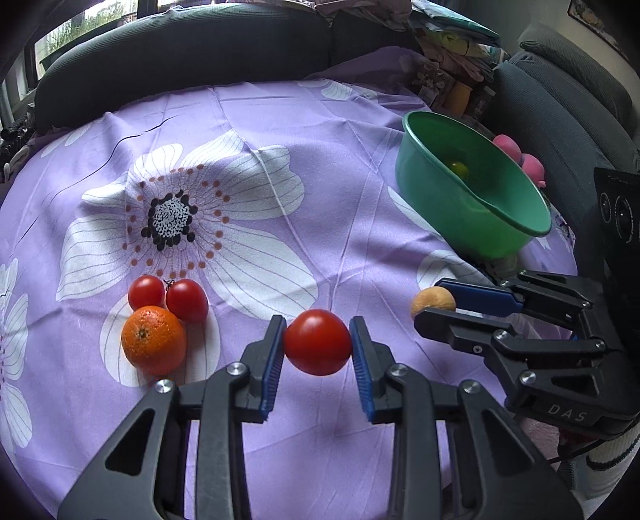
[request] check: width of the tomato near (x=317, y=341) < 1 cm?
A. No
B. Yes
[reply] A
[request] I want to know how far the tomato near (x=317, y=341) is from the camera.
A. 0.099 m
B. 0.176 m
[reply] A
